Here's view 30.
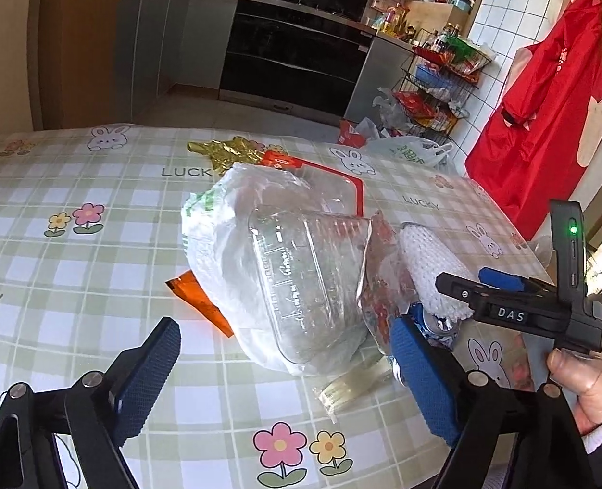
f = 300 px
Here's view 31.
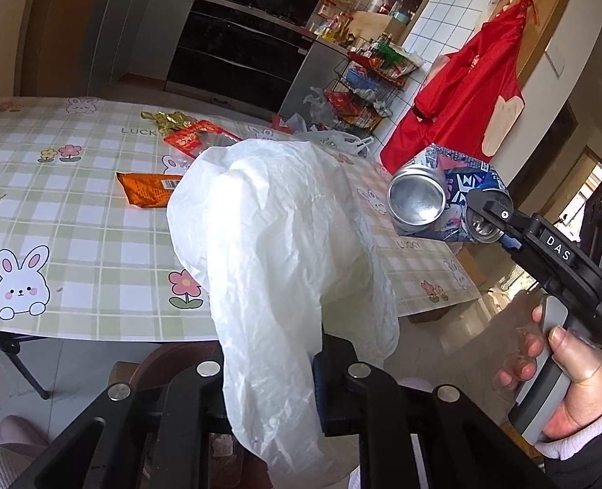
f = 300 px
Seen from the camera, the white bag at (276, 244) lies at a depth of 0.095 m.
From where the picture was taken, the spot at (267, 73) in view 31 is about 1.939 m away.
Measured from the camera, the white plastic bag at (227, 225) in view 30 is 0.193 m away.
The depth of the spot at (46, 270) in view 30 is 0.219 m.
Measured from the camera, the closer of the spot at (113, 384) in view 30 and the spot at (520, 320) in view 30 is the spot at (113, 384) in view 30.
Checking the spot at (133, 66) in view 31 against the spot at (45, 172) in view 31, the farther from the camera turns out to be the spot at (133, 66) in view 31.
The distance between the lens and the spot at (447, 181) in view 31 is 0.237 m.
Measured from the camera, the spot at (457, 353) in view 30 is 0.309 m away.
